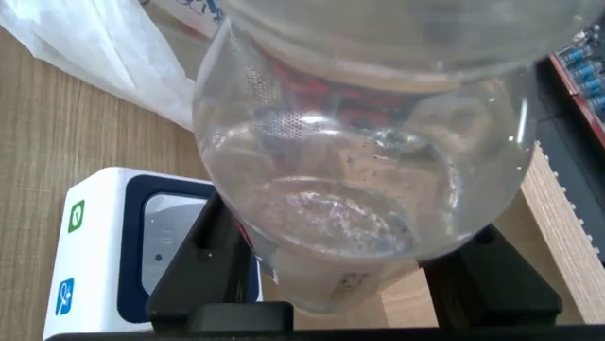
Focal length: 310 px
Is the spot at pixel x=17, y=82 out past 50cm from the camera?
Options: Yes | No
No
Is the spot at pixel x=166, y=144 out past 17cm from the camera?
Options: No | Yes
Yes
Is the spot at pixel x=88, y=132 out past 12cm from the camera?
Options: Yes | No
Yes
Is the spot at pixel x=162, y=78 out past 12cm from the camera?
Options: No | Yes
Yes
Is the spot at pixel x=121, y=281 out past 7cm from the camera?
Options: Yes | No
Yes
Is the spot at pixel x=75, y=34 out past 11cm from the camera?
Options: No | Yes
Yes
